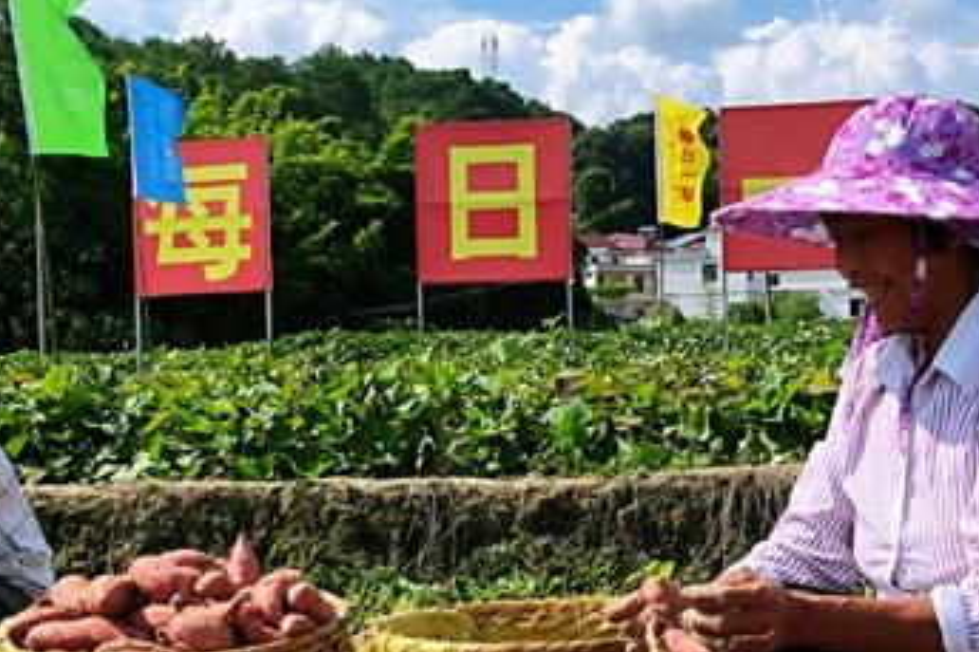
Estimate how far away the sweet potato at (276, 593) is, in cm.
289.6
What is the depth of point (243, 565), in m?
3.176
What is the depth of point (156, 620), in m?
2.912
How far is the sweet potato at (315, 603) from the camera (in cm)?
295.9
